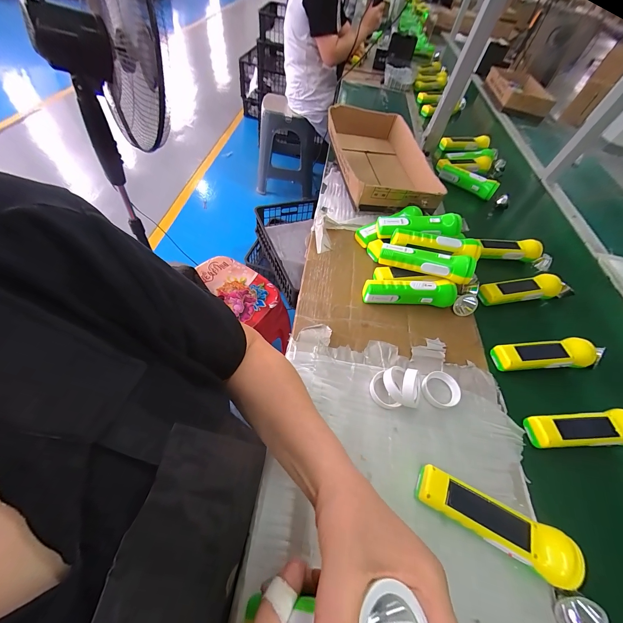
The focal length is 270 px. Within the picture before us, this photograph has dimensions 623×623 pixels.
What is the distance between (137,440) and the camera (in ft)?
0.520

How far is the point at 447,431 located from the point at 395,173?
703mm

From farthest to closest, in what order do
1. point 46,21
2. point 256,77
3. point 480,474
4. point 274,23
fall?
point 256,77 > point 274,23 > point 46,21 > point 480,474

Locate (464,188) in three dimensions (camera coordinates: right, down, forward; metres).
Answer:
(0.392, -0.317, 0.697)

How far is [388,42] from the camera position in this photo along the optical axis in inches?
30.02

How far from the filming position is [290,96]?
3.602 ft

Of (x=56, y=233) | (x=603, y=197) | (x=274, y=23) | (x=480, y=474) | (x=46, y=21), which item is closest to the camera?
(x=56, y=233)

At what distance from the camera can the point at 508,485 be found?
340 mm

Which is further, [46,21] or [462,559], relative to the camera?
[46,21]

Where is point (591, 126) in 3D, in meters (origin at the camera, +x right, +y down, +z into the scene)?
(0.654, -0.433, 0.633)

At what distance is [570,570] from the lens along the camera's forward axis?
266 mm

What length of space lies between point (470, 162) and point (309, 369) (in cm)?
69.3

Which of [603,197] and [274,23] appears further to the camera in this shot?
[274,23]

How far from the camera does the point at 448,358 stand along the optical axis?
0.436 metres

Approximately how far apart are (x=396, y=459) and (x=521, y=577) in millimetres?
158

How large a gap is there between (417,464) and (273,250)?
1.016 metres

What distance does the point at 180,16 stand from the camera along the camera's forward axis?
1545 millimetres

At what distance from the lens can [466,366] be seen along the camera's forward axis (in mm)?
432

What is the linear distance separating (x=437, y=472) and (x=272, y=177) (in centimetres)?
163.0

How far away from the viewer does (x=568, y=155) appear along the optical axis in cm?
67.8

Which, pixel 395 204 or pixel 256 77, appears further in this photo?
pixel 256 77

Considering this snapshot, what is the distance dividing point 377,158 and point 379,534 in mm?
848

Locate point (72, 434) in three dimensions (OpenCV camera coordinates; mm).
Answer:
(-111, 57, 126)
